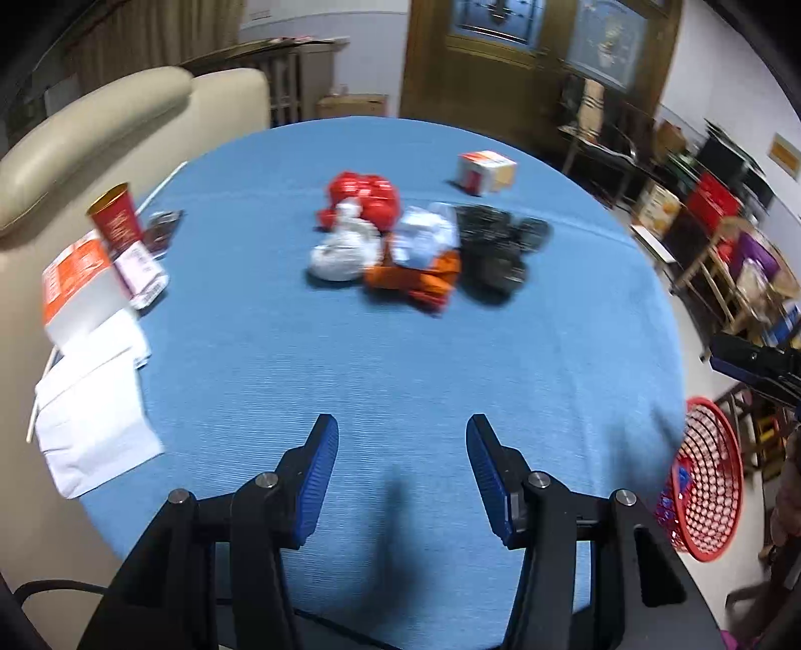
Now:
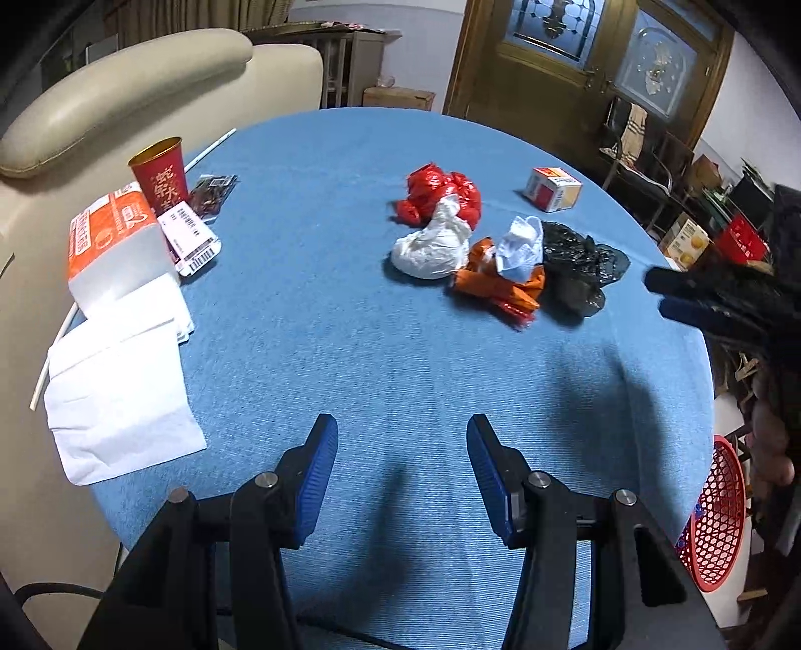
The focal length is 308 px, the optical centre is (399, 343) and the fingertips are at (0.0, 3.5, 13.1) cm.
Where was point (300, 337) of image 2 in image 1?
[235, 348]
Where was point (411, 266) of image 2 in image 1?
[324, 271]
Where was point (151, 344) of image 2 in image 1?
[113, 370]
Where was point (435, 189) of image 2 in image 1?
[353, 194]
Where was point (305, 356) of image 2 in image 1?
[238, 364]
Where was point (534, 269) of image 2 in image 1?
[442, 254]
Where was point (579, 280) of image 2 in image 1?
[496, 257]
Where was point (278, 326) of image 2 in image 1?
[217, 341]
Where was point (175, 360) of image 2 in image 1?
[133, 381]
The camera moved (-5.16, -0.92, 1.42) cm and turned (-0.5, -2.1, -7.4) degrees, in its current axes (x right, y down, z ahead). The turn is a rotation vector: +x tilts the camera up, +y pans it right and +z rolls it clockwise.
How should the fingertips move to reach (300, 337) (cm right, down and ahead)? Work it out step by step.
Same point in image 1: (235, 348)
Lens distortion: too large to triangulate
Depth ≈ 20.0 cm
Right of the camera ≈ -6.7 cm
Down from the camera ≈ -0.4 cm
From the fingertips = (right, down, depth) - fingertips = (-6.7, -0.4, 20.0) - (0.0, 3.5, 13.1) = (-6.7, -3.9, 6.9) cm
Is that point where the fingertips would close? no
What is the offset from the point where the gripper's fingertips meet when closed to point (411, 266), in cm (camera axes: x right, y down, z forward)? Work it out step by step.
Same point in image 1: (324, 271)
Lens distortion: small
With the camera's turn undone = (324, 271) rotated by (0.5, 2.1, 7.4) degrees = (346, 260)
Disparity in x = 346 - 411 = -65 px
Pixels from centre = 346 - 399 = -53 px
Depth = (focal length · move right - pixels from centre · move ahead) / disparity = (308 · (-5.16) - (-53) · 1.42) / (-65) = (-1589.28 - (-75.26)) / (-65) = -1514.02 / (-65) = 23.3 cm
Right of the camera = (x - centre x) · depth / focal length = (411 - 399) · 23.3 / 308 = 0.9 cm
Down from the camera = (y - centre y) · depth / focal length = (266 - 343) · 23.3 / 308 = -5.8 cm
From the fingertips = (right, down, depth) - fingertips = (0.9, -5.8, 23.3) - (0.0, 3.5, 13.1) = (0.9, -9.3, 10.2) cm
Is that point where the fingertips would close? no
